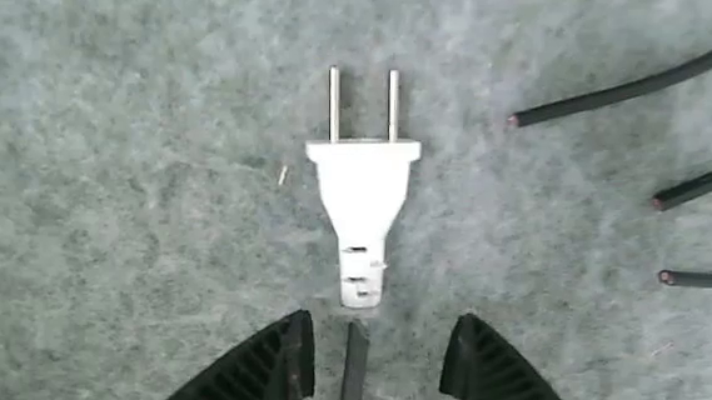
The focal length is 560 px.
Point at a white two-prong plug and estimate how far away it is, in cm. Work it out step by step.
Position in the image: (364, 171)
Opposite edges: (318, 174), (405, 198)
Size in the image = sqrt((405 - 318)^2 + (198 - 174)^2) = 90 px
Actual size ≈ 2.1 cm
Distance = focal length * actual size / size in the image = 560 * 2.1 / 90 = 13.1 cm
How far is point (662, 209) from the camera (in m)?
0.152
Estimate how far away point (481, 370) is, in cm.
10.8
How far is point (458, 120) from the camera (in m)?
0.135
